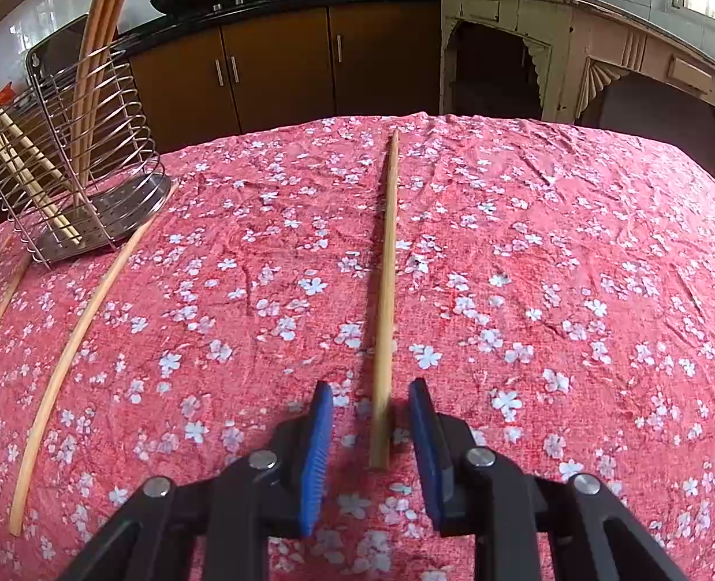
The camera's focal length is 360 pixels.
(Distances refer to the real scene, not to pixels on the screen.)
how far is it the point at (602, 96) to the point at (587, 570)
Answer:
69.8 inches
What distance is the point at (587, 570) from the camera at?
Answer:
1.5 inches
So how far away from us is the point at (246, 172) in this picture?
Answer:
10.0 inches
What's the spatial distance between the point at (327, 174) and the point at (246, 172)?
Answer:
2.6 inches
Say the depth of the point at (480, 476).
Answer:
2.6 inches
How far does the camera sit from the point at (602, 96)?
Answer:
44.4 inches
